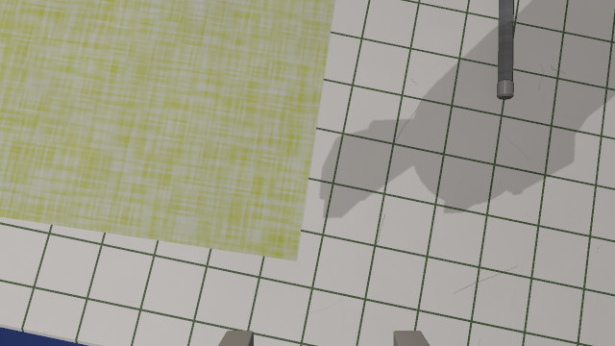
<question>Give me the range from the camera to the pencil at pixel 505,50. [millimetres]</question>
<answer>I'd estimate 270 millimetres.</answer>
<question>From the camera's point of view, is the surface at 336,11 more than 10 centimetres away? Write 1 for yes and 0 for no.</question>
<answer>1</answer>
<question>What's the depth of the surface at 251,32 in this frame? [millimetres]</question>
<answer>Estimated at 276 millimetres.</answer>
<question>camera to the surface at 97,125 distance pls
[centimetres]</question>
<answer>It's 26.6 centimetres away.</answer>
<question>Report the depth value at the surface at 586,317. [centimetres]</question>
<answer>Looks like 25.7 centimetres.</answer>
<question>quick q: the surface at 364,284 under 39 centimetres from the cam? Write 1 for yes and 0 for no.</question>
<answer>1</answer>
